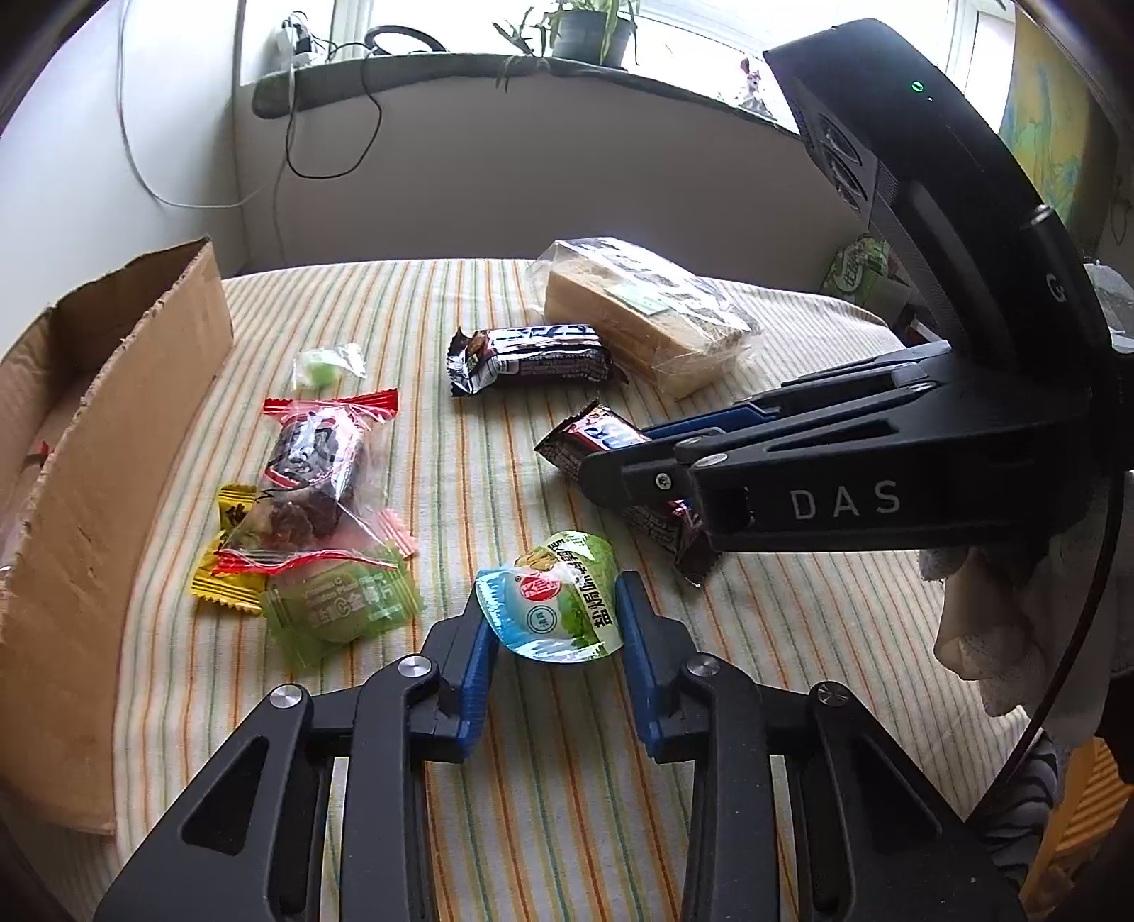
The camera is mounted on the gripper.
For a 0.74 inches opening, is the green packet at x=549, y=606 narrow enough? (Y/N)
N.
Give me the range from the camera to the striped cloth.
The striped cloth sits about 3 inches away.
